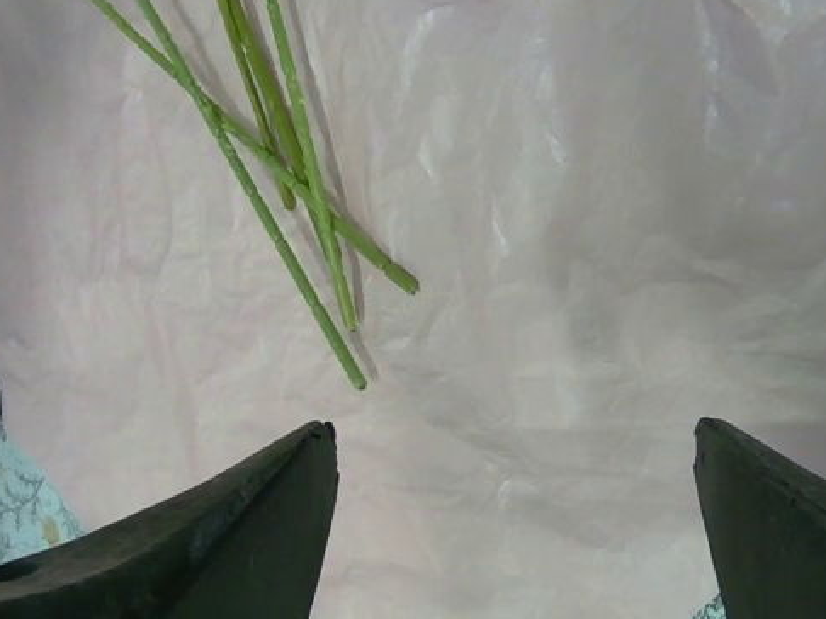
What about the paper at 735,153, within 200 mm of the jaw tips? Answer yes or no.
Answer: yes
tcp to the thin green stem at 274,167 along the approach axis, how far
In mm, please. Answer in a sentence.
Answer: The forward offset of the thin green stem at 274,167 from the gripper's fingertips along the gripper's axis is 164 mm.
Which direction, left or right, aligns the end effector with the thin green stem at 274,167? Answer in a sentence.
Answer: To grasp the thin green stem at 274,167, the jaws have to slide left.
